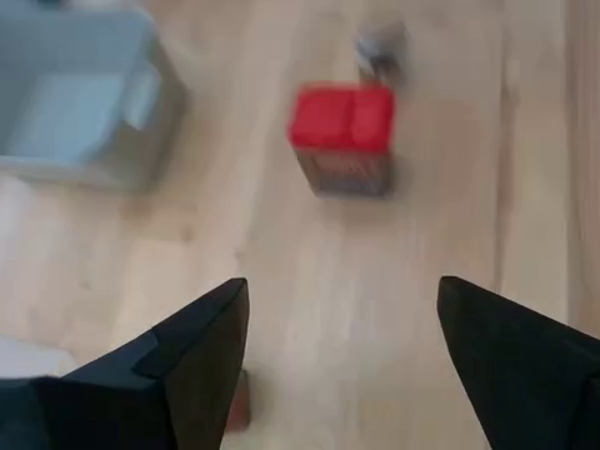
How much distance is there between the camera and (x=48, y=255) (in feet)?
1.18

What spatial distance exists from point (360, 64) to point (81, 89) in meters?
0.28

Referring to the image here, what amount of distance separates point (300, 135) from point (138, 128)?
0.15m

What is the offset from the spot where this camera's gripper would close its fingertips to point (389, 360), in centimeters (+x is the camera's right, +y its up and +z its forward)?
(5.1, -7.3, 16.7)

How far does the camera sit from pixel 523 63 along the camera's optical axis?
33.0 cm

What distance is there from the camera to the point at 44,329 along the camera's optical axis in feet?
1.10

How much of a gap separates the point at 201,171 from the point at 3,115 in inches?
8.80

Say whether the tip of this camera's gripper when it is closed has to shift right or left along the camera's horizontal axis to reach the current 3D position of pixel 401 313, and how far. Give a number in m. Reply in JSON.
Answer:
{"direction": "right", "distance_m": 0.062}

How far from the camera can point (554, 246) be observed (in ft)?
0.92

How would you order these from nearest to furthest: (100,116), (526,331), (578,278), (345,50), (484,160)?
(526,331)
(578,278)
(484,160)
(345,50)
(100,116)

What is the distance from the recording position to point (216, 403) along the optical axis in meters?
0.08

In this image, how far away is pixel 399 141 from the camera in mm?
328

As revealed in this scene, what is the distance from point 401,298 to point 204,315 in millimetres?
230

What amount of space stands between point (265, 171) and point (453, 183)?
151 millimetres

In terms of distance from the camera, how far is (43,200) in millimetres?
380

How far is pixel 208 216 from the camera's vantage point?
1.116 ft

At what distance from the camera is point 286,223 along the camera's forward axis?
12.78 inches

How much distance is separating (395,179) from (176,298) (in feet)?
0.65

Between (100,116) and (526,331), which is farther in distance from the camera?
(100,116)

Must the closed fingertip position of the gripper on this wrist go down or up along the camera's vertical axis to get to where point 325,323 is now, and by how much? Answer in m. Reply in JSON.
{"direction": "down", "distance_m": 0.051}

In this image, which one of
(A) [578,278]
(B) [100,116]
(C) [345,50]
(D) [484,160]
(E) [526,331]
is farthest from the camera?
(B) [100,116]

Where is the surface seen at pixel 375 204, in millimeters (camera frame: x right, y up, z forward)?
(59, 16, 315)

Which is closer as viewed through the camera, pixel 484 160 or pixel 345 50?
pixel 484 160

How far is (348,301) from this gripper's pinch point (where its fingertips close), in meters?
0.19

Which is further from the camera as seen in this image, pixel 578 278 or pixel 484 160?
pixel 484 160

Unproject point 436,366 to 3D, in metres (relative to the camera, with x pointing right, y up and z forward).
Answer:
(0.092, -0.095, 0.269)

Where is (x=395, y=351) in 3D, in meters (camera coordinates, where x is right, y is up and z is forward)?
(0.066, -0.087, 0.277)
